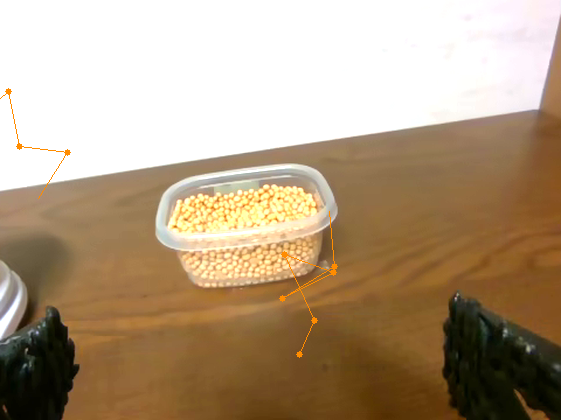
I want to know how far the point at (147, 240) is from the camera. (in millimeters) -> 426 mm.
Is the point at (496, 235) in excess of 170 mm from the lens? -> Yes.
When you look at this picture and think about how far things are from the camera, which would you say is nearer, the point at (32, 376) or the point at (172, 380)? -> The point at (32, 376).
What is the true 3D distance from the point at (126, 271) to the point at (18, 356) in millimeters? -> 326 mm.
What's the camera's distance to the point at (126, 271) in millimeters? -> 383 mm.
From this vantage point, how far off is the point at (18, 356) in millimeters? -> 76 mm.
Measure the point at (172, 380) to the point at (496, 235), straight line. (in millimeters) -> 335 mm.
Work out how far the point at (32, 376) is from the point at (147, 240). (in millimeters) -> 360 mm.
